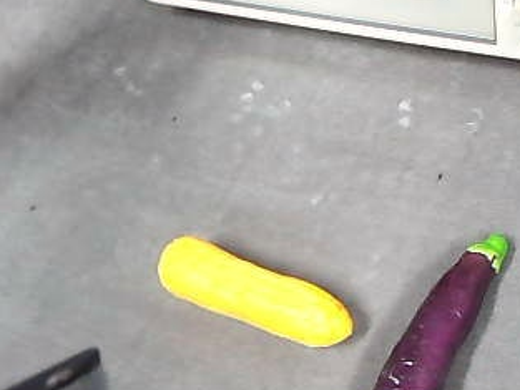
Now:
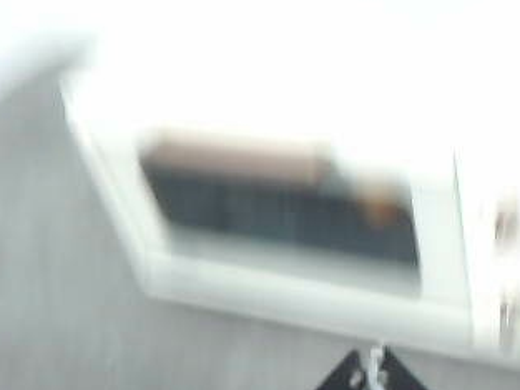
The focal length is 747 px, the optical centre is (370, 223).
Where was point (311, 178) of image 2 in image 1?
out of view
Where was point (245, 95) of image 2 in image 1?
out of view
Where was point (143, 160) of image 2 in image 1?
out of view
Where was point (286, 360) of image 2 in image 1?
[300, 71]
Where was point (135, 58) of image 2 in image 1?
out of view
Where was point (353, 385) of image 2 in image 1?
on the gripper
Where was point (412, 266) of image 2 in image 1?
out of view
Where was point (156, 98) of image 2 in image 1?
out of view
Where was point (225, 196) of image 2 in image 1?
out of view
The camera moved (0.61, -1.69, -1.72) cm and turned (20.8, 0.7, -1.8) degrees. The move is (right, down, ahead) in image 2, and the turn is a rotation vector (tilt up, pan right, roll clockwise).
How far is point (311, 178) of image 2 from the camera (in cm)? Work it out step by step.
Same point in image 1: out of view, so can't triangulate
Estimated depth ≈ 50.0 cm
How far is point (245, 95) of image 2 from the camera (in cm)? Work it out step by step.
Same point in image 1: out of view, so can't triangulate
Estimated depth ≈ 47.9 cm
